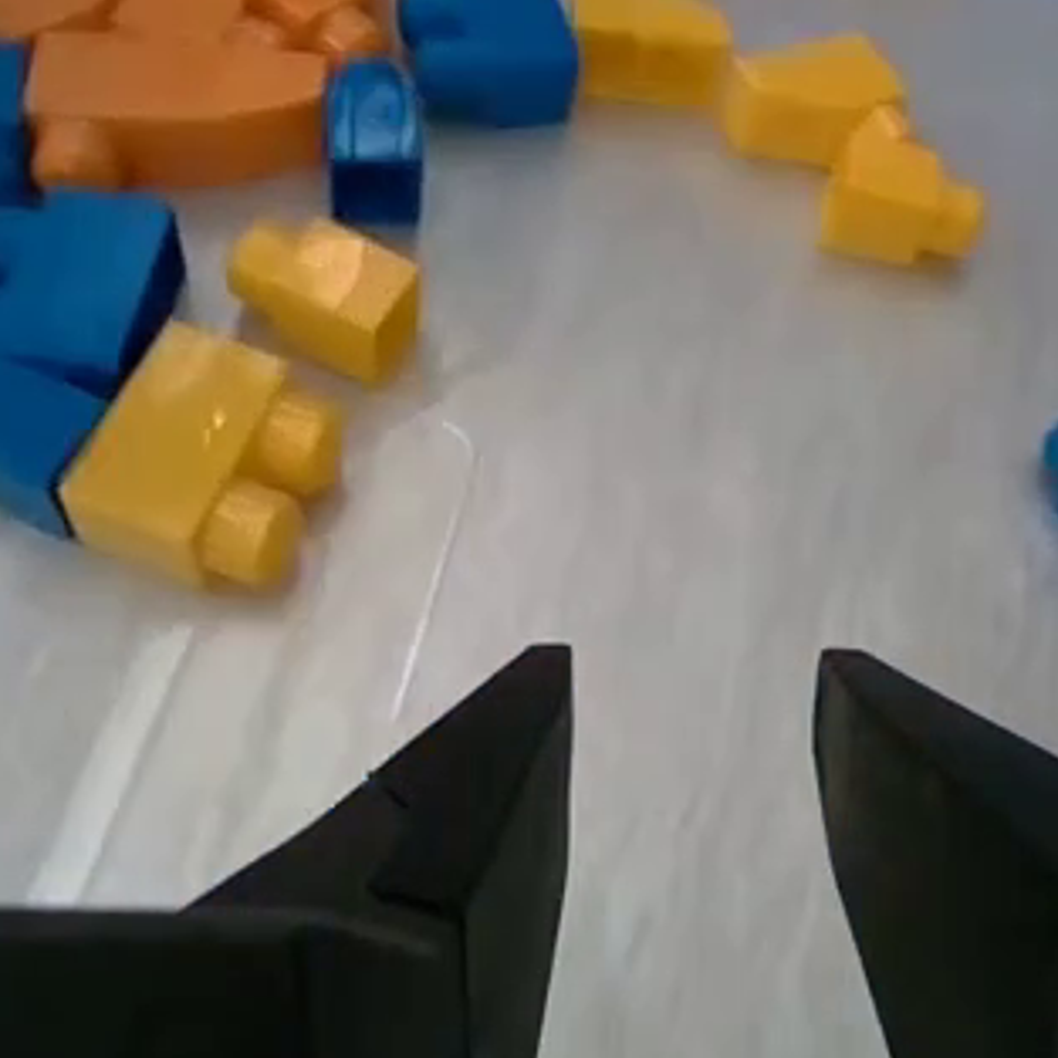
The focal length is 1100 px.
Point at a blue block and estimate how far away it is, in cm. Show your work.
Location: (488, 35)
Endpoints: (403, 40), (572, 40)
Span in the image = 572 − 403 = 169 px
True span ≈ 6.3 cm
Distance from the camera = focal length × true span / span in the image = 1100 × 6.3 / 169 = 41.0 cm
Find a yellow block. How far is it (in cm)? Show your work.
Location: (316, 275)
Endpoints: (297, 347), (353, 235)
Span in the image = √((353 − 297)² + (347 − 235)²) = 125 px
True span ≈ 3.9 cm
Distance from the camera = focal length × true span / span in the image = 1100 × 3.9 / 125 = 34.3 cm
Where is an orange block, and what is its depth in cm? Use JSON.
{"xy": [180, 5], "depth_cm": 38.2}
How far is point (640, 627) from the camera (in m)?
0.330
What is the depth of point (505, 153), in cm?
41.6
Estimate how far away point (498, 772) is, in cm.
7.6
